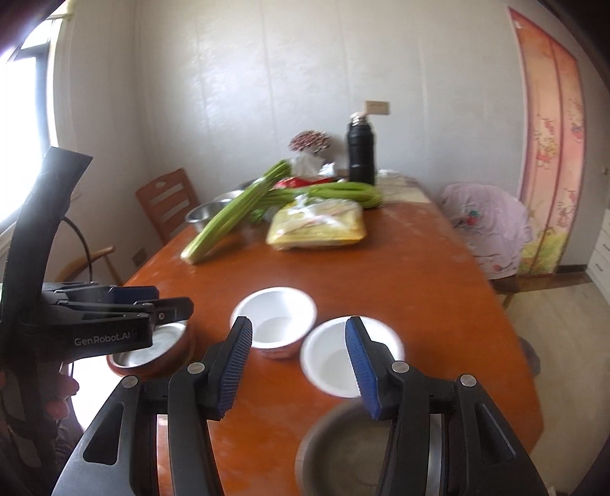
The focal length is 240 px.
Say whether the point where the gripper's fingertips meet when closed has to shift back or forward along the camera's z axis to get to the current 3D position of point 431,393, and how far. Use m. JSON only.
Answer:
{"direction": "back", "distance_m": 0.064}

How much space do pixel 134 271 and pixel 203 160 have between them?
78.4 centimetres

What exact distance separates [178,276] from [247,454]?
1.370ft

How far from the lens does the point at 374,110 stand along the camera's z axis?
3.146 feet

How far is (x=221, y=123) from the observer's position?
1094 millimetres

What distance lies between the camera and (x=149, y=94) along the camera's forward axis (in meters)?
0.976

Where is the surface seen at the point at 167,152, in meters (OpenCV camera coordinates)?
(-0.846, -0.691, 1.209)

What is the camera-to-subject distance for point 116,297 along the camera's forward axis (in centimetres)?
15.8

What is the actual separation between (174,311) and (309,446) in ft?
0.527

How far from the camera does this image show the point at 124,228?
3.541ft

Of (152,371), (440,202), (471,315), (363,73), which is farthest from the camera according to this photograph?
(440,202)

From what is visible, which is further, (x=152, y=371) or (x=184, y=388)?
(x=152, y=371)

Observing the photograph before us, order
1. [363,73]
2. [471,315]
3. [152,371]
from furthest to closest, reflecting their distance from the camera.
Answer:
1. [363,73]
2. [471,315]
3. [152,371]

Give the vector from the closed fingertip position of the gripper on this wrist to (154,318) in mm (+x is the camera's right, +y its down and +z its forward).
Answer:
(-100, 2, 6)

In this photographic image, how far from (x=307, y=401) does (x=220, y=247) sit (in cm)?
44.9

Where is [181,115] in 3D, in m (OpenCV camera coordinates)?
(-0.703, -0.863, 1.070)

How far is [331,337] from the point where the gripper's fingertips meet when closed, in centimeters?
16.5

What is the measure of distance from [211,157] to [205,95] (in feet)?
1.261

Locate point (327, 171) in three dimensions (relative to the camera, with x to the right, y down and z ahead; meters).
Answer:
(0.106, -0.352, 0.875)

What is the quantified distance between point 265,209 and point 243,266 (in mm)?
220

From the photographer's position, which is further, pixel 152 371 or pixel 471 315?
pixel 471 315

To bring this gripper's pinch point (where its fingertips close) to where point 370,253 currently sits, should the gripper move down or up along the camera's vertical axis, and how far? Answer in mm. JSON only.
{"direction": "up", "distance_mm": 54}

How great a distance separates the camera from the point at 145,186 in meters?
0.999

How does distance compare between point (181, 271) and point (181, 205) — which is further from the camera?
point (181, 205)

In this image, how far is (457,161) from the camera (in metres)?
1.003

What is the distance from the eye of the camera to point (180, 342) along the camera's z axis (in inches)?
10.49

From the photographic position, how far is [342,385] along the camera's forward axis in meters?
0.253
